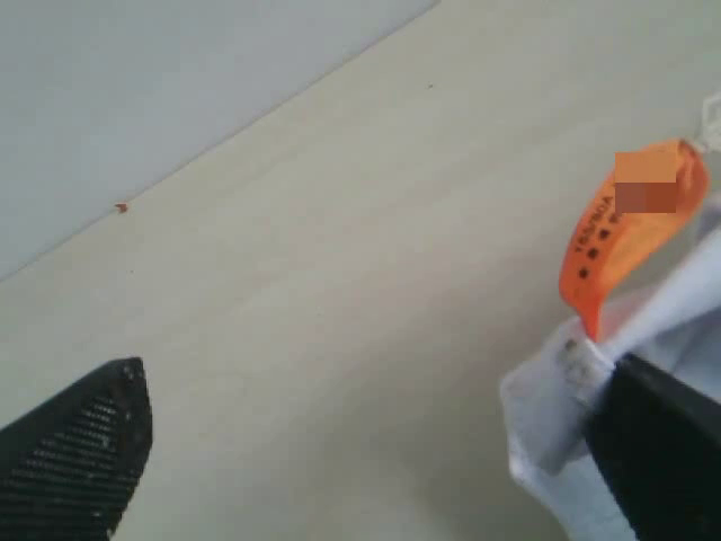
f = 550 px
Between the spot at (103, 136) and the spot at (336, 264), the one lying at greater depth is the spot at (103, 136).
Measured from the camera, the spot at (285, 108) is 30 cm away.
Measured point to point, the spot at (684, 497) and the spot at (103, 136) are 30 cm apart.
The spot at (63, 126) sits 29 cm from the camera.
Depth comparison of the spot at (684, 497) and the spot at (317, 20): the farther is the spot at (317, 20).
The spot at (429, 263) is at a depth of 23 cm.
